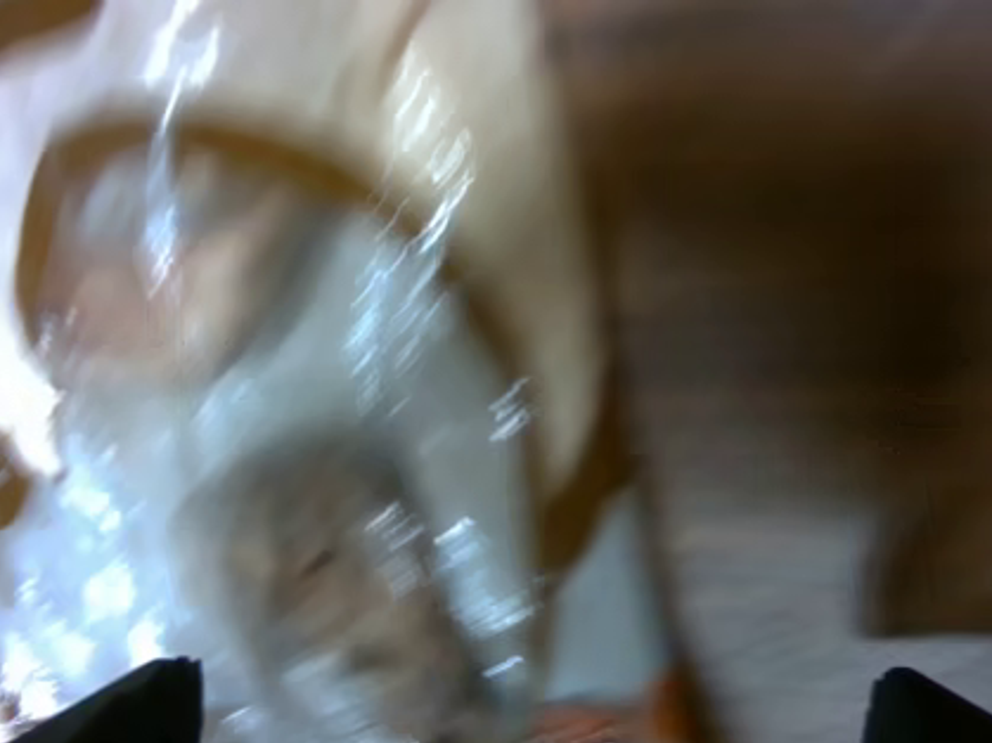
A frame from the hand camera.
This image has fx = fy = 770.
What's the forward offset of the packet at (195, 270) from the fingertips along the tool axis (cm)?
4.8 cm

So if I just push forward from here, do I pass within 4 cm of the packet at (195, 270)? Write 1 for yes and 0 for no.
0

